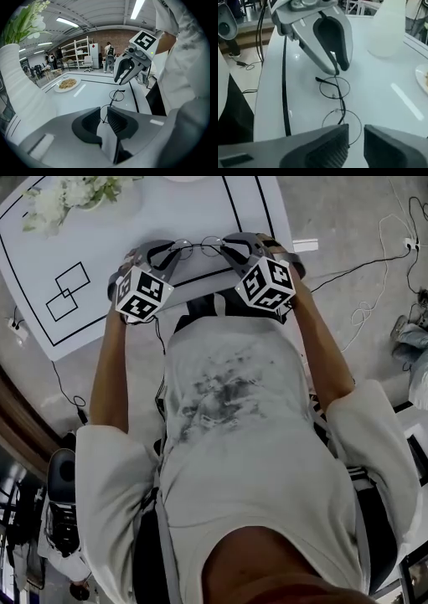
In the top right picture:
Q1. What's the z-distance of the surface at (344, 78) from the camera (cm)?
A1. 23.2 centimeters

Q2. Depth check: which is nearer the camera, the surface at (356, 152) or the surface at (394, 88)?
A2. The surface at (356, 152)

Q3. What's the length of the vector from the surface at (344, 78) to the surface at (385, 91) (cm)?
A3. 9.2 centimeters

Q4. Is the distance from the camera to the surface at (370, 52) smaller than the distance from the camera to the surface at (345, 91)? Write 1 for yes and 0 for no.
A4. 0

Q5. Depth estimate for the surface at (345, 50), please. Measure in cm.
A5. 18.4 centimeters

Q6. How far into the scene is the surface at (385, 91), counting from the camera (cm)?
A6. 19.8 centimeters

